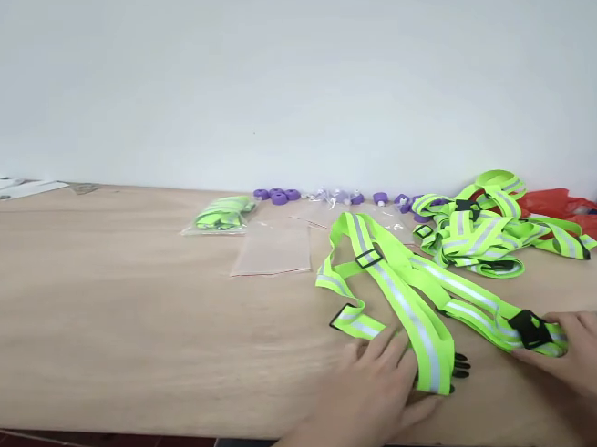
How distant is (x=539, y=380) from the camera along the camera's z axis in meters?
0.30

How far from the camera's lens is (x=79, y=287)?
1.723ft

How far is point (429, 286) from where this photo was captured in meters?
0.42

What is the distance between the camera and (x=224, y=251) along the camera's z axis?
1.864 ft

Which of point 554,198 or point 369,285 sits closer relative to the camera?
point 369,285

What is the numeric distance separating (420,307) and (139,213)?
64.6cm

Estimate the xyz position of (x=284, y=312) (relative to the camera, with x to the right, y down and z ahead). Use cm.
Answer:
(-1.3, 17.0, 42.9)

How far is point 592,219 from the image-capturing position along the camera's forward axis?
504 millimetres

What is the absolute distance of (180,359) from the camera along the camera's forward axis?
0.40 m

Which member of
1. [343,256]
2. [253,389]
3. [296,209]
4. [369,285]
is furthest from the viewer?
[296,209]

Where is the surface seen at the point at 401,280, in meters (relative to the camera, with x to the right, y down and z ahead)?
(0.169, 0.123, 0.437)

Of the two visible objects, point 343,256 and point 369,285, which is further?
point 343,256

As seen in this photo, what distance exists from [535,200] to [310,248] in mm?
570

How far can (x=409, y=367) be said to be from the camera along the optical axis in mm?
291

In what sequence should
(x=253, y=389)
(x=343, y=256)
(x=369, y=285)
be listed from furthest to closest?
(x=343, y=256) > (x=369, y=285) > (x=253, y=389)

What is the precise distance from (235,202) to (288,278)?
31.1 centimetres

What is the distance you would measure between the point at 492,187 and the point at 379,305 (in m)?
0.42

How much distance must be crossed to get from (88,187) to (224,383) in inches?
30.75

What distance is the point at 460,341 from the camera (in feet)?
1.15

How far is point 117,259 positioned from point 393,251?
47.8 centimetres

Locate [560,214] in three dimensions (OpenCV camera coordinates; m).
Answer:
(0.662, -0.028, 0.579)

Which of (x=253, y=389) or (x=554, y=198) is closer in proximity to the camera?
(x=253, y=389)

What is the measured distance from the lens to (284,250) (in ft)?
1.83
